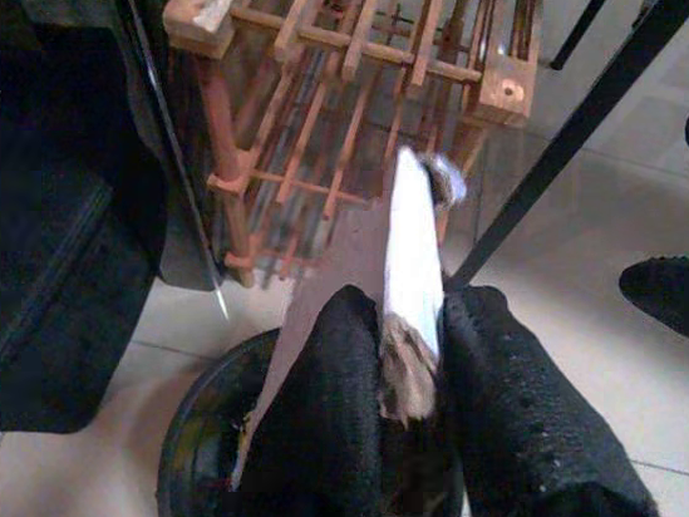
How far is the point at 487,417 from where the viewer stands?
0.207ft

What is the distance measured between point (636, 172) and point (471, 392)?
1.027 m

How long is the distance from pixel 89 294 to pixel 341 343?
0.574 m

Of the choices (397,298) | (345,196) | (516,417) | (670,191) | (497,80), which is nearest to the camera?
(516,417)

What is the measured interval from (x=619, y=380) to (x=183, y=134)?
2.334 feet

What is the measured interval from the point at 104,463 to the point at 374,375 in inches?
26.79

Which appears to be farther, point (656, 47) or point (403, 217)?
point (656, 47)

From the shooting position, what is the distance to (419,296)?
0.082 metres

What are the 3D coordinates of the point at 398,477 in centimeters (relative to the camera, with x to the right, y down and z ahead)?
(0.8, 3.3, 7.7)

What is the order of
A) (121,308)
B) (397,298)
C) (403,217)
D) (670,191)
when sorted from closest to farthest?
1. (397,298)
2. (403,217)
3. (121,308)
4. (670,191)

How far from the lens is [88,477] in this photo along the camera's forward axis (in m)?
0.627

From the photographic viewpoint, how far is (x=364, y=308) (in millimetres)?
82

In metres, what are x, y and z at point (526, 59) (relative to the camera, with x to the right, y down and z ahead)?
(0.131, -0.143, 0.363)

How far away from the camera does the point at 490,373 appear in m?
0.067

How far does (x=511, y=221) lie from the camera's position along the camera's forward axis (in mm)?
583

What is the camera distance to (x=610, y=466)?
0.056 metres

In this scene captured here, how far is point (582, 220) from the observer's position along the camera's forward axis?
2.865 feet

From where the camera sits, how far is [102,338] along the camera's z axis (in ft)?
2.074

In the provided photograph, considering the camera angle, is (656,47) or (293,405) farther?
(656,47)

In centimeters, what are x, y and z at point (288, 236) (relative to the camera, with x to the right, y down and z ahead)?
(-8.3, -3.3, 77.3)

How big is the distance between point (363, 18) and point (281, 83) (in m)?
0.215

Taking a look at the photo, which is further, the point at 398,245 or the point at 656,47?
the point at 656,47

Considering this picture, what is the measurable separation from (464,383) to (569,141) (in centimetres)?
44.5
